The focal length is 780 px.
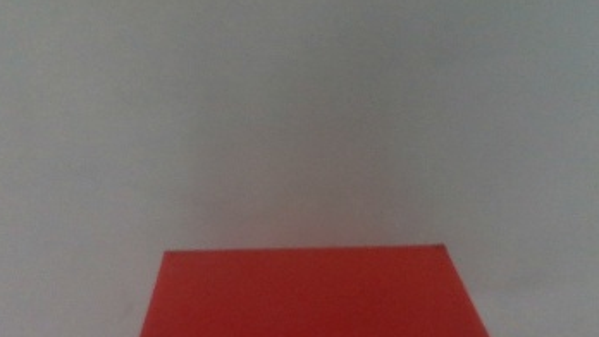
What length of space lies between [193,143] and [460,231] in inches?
2.41

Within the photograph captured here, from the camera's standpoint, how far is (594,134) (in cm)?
16.9

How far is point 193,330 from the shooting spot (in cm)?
11.0

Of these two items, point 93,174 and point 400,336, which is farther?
point 93,174

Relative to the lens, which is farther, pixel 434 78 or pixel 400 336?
pixel 434 78

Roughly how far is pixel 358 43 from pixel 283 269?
0.052 m

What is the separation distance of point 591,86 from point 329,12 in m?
0.058

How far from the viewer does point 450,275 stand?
0.437ft

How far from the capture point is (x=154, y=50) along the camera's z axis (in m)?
0.155

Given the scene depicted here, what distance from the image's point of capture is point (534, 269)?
0.573 ft

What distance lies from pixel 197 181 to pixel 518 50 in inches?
2.83

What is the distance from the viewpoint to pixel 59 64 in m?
0.154

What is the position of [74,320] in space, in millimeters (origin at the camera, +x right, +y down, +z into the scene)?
(-48, 33, 166)

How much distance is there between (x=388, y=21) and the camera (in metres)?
0.159

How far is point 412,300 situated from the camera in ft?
0.401

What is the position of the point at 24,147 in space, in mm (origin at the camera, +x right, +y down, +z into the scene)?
(-55, -4, 157)

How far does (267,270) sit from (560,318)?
0.082 metres

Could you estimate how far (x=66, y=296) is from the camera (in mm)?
165

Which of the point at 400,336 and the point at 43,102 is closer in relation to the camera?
the point at 400,336

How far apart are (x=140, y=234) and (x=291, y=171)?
0.113 feet

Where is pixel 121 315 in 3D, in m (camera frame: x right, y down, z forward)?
(-0.038, 0.032, 0.167)
